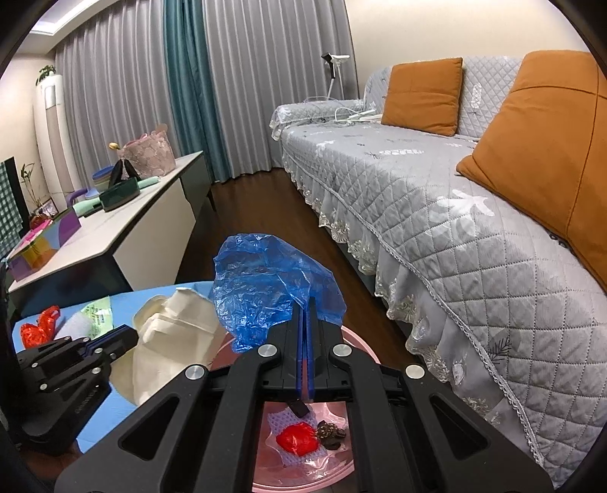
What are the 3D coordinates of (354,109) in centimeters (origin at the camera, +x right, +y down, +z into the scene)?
(37.0, -102.0, 145.8)

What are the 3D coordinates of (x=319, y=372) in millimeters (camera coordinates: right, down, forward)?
(5, 42, 72)

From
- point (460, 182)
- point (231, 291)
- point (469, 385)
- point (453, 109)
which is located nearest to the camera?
point (231, 291)

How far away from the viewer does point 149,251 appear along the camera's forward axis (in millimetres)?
475

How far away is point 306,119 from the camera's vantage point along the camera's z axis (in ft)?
4.721

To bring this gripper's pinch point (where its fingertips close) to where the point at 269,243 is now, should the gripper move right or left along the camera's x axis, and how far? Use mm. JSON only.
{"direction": "left", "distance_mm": 21}

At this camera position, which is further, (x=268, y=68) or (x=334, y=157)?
(x=268, y=68)

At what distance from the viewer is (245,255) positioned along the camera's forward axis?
13.5 centimetres

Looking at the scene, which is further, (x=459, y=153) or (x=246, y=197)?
(x=246, y=197)

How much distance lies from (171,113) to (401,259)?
2.190m

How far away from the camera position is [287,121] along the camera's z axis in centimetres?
142.4

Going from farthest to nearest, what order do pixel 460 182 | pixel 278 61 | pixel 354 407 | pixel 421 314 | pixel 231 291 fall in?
1. pixel 278 61
2. pixel 421 314
3. pixel 460 182
4. pixel 231 291
5. pixel 354 407

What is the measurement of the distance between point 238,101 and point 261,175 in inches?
29.16

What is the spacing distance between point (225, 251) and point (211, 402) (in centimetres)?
9.1

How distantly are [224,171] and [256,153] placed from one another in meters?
0.341

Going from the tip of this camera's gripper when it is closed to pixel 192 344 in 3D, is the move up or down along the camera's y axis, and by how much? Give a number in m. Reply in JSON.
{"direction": "down", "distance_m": 0.052}

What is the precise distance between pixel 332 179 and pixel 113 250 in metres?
0.589

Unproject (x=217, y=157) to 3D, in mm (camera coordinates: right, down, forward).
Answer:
(-775, -824, 1881)

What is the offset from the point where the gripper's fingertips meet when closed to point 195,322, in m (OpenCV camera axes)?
(-0.101, 0.031, 0.062)

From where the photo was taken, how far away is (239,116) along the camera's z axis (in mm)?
1789

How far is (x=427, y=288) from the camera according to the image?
32.9 centimetres

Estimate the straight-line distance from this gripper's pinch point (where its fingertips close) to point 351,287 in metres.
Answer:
0.640

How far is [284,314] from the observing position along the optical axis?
0.384 ft

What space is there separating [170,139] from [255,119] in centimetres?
81.1

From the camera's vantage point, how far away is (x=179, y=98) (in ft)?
4.993

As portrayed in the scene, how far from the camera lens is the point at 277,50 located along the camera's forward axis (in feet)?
4.988
